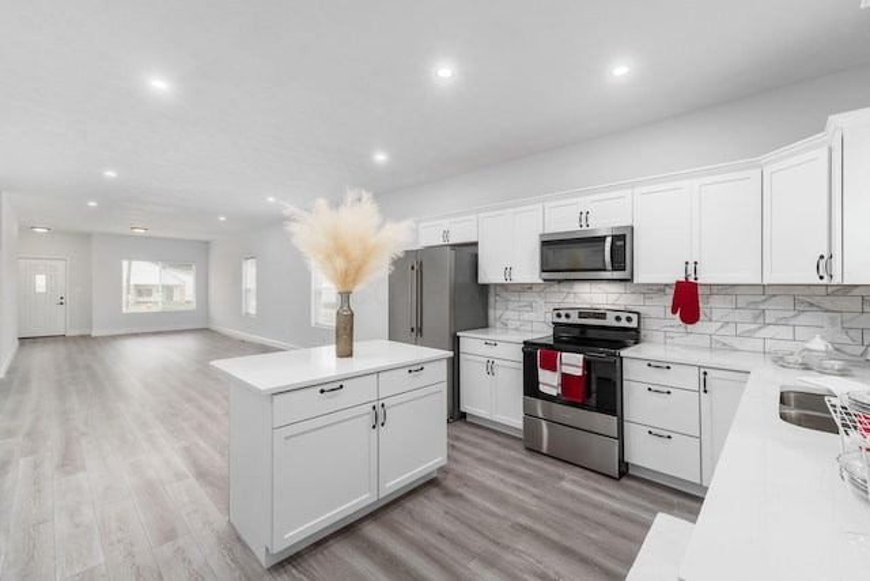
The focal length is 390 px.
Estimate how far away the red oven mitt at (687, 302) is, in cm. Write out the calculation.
Edge pixels: (685, 279), (685, 324)
Actual size ≈ 31.4 cm
Apparent size = 324 - 279 = 45 px
Distance from the camera = focal length × actual size / apparent size = 390 × 31.4 / 45 = 272.1 cm
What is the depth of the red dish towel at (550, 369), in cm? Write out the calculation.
Edge pixels: (548, 349), (550, 394)
Actual size ≈ 35.3 cm
Apparent size = √((550 - 548)² + (394 - 349)²) = 45 px
Distance from the camera = focal length × actual size / apparent size = 390 × 35.3 / 45 = 305.9 cm
